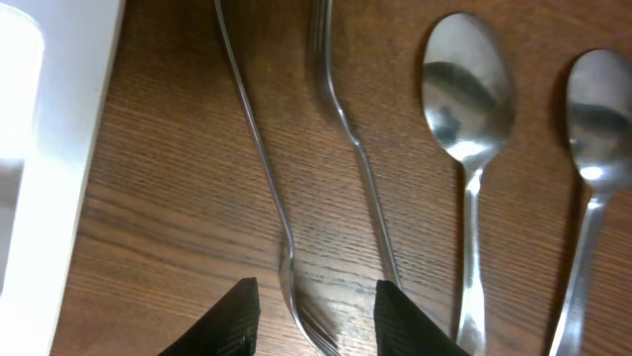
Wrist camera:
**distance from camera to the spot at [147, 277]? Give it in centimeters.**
16.0 cm.

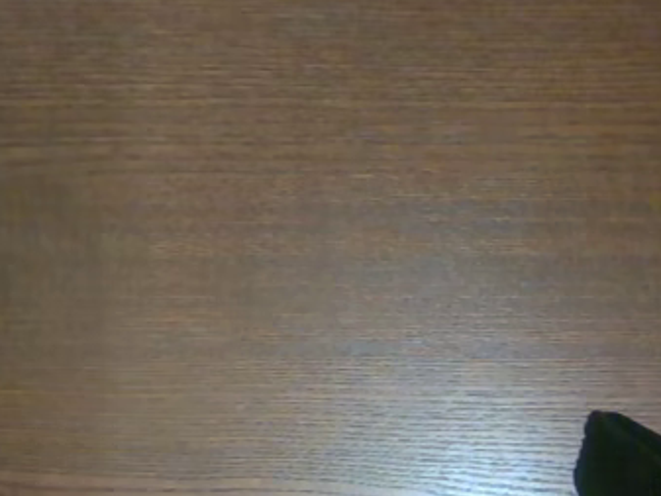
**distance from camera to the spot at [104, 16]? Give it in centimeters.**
26.0 cm.

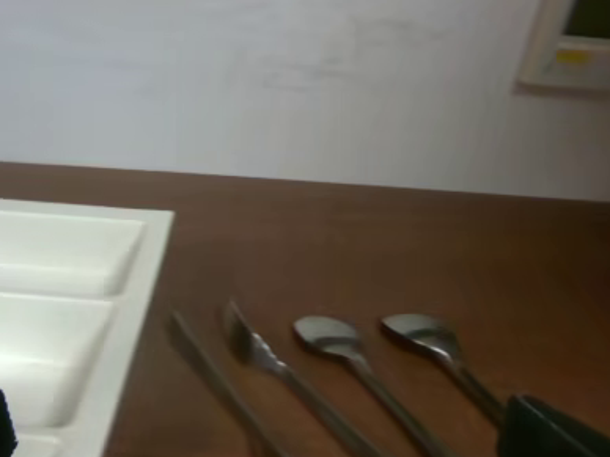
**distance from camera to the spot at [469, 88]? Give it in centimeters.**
60.4 cm.

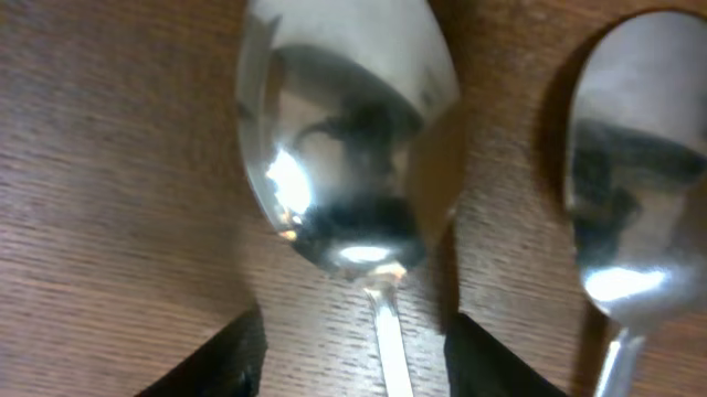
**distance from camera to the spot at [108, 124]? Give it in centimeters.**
7.6 cm.

